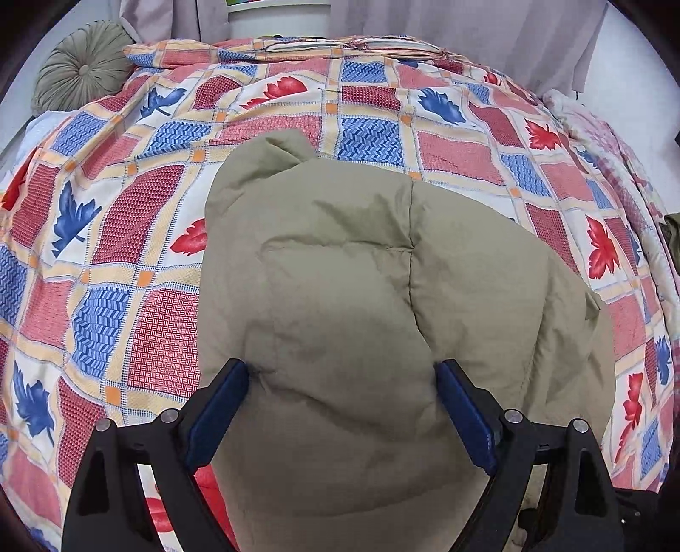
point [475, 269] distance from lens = 10 centimetres
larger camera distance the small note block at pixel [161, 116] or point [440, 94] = can't see any small note block
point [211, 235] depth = 14 centimetres
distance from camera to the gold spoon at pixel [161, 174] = not in the image
